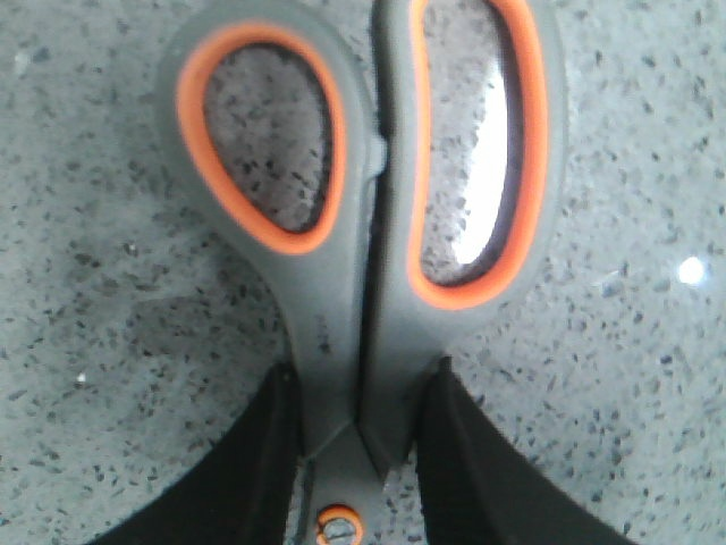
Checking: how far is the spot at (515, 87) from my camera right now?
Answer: 0.117 m from the camera.
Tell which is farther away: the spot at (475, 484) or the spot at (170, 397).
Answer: Farther: the spot at (170, 397)
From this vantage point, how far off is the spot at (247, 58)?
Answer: Maybe 0.115 m.
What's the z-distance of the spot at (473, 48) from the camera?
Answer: About 0.115 m from the camera.
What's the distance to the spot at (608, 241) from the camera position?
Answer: Its depth is about 0.123 m.
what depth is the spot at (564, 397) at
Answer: Its depth is about 0.130 m.
